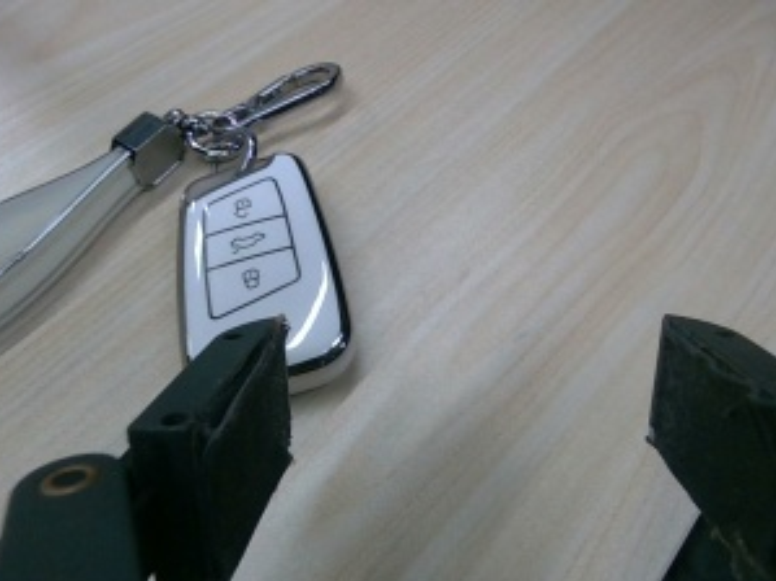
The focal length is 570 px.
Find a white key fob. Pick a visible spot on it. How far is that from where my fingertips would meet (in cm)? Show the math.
Where the fingertips would meet: at (476, 349), depth ≈ 11.4 cm
White key fob: at (258, 263), depth ≈ 14.0 cm
Forward = object depth − fingertip depth = 14.0 − 11.4 = 2.6 cm
Right of the fingertips ≈ -5.2 cm
Down from the fingertips ≈ -1.9 cm
Distance = √(forward² + right² + down²) = √(2.6² + (-5.2)² + (-1.9)²) = 6.1 cm
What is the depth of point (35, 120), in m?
0.176
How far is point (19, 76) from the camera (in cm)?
18.5
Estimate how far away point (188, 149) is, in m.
0.175
